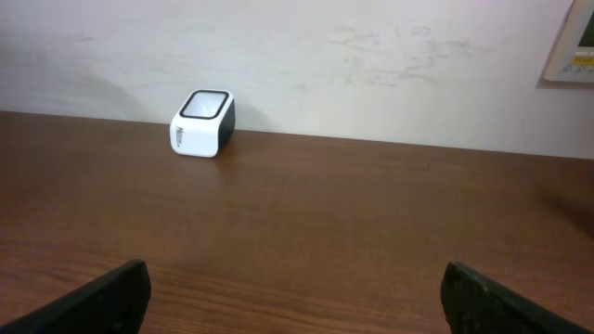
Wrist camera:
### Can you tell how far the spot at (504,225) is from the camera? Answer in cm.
I'd say 38.9 cm.

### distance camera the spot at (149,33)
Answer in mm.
Maybe 595 mm.

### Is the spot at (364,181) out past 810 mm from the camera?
No.

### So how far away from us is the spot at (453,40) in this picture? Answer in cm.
I'd say 51.6 cm.

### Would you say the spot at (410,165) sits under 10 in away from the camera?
No.

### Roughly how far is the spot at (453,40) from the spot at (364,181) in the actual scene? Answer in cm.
Looks like 29.4 cm.

